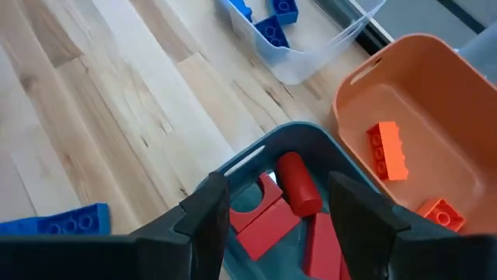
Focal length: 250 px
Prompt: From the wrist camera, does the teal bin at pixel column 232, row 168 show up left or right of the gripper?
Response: Left for the teal bin at pixel column 232, row 168.

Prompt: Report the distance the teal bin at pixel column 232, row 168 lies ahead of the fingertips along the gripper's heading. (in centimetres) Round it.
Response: The teal bin at pixel column 232, row 168: 11 centimetres.

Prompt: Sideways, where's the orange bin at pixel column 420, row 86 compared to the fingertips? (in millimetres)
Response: Looks like 187 millimetres to the right.

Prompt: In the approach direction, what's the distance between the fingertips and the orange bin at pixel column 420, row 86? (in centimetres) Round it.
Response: It's 21 centimetres.

